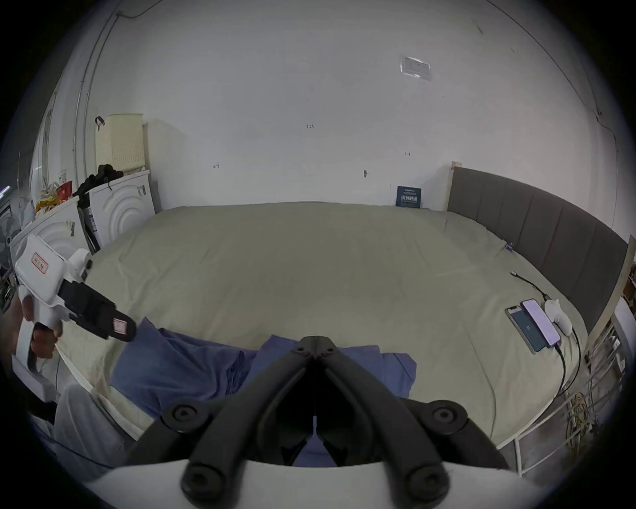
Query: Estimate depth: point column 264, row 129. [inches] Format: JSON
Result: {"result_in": 37.5}
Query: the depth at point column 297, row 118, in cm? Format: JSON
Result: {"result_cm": 91.9}
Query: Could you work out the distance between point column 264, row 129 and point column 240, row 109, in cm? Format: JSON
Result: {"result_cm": 22.9}
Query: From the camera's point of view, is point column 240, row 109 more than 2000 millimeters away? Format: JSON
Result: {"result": false}
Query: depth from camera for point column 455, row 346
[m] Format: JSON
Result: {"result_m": 0.244}
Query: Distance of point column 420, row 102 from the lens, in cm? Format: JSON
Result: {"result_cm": 79.9}
